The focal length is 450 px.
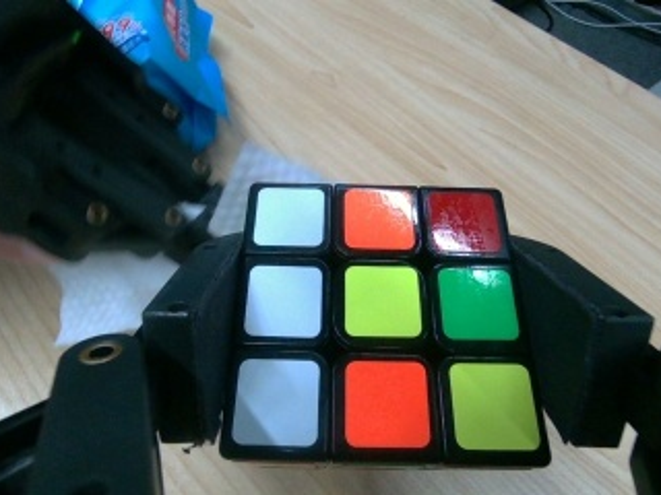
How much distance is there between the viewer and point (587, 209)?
25.7cm

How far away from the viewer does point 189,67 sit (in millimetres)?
218

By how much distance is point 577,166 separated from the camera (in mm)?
276

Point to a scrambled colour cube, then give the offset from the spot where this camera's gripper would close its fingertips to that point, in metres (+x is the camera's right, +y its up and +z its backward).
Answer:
(385, 318), offset (0.001, -0.004, 0.036)

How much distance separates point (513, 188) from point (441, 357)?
0.211 m

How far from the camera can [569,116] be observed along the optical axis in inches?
11.96

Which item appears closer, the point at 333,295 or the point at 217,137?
the point at 333,295

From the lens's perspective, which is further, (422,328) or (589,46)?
(589,46)

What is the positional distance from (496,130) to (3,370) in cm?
28.8

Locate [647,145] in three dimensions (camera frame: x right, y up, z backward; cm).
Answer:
(21.0, 6.8, -29.6)

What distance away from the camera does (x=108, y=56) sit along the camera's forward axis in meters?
0.136

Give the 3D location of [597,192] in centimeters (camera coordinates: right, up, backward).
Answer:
(15.9, 3.2, -26.5)

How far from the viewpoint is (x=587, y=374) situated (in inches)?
2.44

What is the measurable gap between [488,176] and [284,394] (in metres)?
0.227

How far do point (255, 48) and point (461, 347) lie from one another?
288 mm

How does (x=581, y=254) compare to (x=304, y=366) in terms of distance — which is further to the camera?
(x=581, y=254)

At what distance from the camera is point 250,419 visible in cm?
7.0

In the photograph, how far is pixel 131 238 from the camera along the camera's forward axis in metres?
0.128
